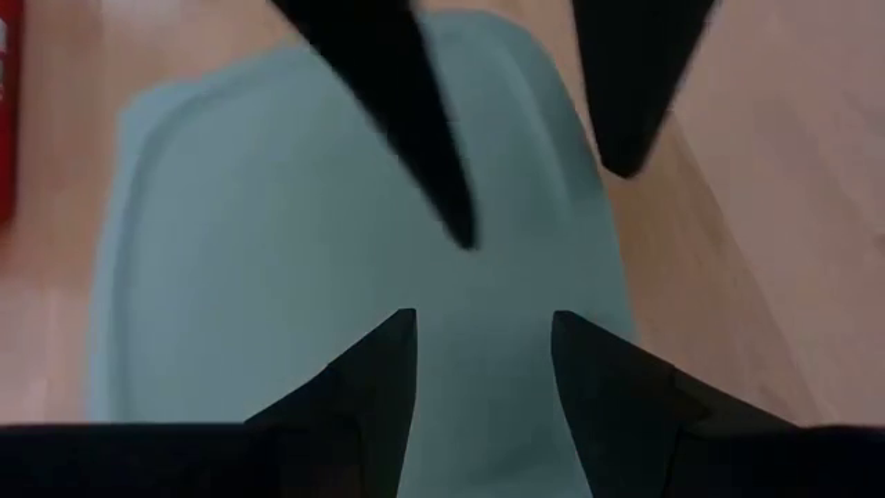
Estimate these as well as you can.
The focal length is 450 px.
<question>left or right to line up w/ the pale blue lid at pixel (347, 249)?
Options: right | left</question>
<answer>left</answer>
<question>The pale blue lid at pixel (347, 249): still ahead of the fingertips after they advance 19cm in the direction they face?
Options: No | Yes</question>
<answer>No</answer>
